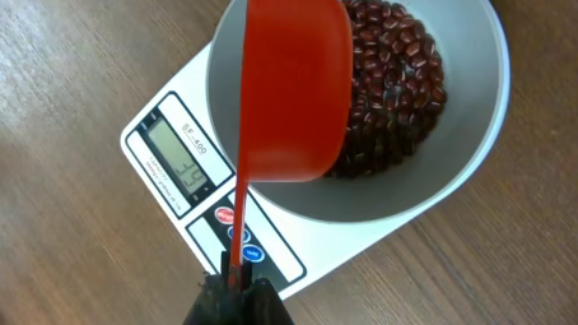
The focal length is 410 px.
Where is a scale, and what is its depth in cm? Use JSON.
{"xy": [298, 246], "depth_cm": 24.6}
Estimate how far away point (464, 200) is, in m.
0.237
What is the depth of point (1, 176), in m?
0.345
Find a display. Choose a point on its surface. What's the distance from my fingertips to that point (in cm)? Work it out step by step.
Where the fingertips would meet: pixel (245, 298), depth ≈ 9.5 cm
Display: pixel (171, 148), depth ≈ 27.2 cm
Forward = object depth - fingertip depth = 27.2 - 9.5 = 17.7 cm
Right of the fingertips ≈ -4.9 cm
Down from the fingertips ≈ -3.3 cm
Straight-line distance = √(forward² + right² + down²) = √(17.7² + (-4.9)² + (-3.3)²) = 18.7 cm
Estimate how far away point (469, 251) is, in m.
0.238
